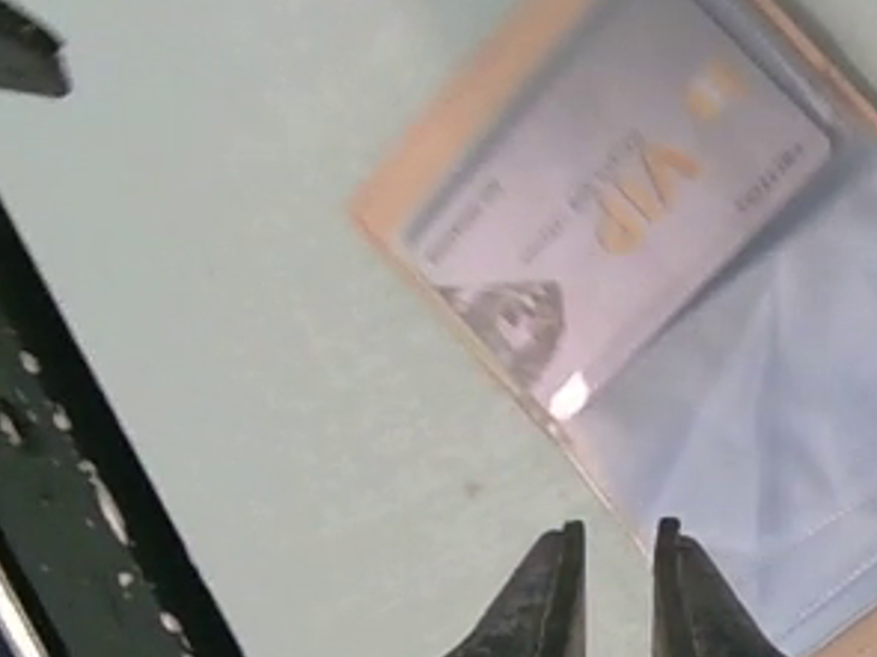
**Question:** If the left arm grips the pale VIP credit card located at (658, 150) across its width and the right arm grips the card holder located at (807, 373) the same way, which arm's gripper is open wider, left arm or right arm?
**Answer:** right arm

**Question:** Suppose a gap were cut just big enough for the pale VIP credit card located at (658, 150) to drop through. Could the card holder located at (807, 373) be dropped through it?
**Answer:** no

